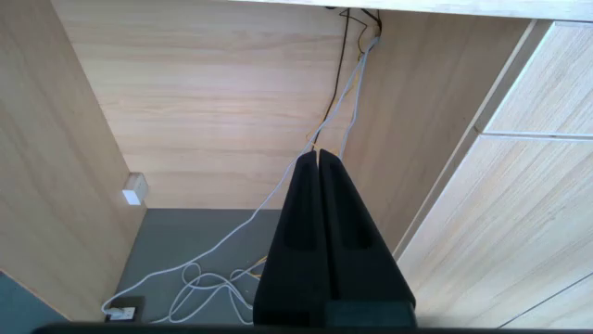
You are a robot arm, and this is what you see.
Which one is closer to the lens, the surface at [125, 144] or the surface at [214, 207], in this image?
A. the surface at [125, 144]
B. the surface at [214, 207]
A. the surface at [125, 144]

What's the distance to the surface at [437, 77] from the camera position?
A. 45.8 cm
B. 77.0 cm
A. 45.8 cm

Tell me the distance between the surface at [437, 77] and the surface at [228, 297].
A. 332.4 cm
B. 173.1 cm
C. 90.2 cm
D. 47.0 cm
C. 90.2 cm

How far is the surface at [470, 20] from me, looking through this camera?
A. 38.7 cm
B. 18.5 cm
A. 38.7 cm

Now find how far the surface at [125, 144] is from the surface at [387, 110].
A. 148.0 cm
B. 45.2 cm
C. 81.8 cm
C. 81.8 cm

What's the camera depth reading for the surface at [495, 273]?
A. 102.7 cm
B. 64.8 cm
B. 64.8 cm

